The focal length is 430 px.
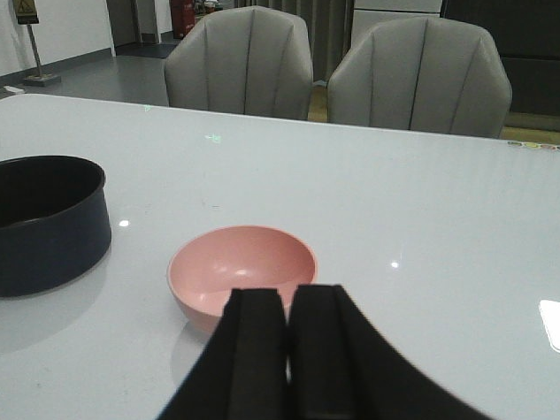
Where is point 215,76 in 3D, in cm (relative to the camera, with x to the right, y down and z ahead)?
(-20.0, -41.3, 133.8)

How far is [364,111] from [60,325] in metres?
0.989

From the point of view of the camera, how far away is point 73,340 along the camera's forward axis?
394mm

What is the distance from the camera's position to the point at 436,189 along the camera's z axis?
0.641m

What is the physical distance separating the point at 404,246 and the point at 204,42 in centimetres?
103.5

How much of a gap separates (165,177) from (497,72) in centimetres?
84.7

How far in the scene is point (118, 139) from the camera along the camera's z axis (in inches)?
32.55

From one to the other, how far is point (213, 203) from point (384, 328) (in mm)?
304

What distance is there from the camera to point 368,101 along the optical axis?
3.954 ft

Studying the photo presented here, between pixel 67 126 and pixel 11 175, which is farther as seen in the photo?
pixel 67 126

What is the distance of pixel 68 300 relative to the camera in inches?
17.31

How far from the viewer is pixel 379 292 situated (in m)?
0.446

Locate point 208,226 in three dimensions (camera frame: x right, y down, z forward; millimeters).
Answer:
(-92, 21, 555)

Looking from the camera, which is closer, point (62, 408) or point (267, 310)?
point (267, 310)

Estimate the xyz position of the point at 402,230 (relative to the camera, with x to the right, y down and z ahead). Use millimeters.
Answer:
(154, 26, 546)

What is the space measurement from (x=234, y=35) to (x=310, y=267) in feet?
3.544

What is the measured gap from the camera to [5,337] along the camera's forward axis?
39.8cm

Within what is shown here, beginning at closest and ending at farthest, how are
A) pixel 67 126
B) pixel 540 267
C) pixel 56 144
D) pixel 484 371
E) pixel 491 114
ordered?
pixel 484 371 → pixel 540 267 → pixel 56 144 → pixel 67 126 → pixel 491 114

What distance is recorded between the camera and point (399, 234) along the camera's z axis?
1.760 ft

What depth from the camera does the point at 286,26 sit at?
125.9cm

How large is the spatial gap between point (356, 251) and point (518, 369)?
199 mm

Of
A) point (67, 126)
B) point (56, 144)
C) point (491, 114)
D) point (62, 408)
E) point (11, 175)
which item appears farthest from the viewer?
point (491, 114)

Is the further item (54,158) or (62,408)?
(54,158)
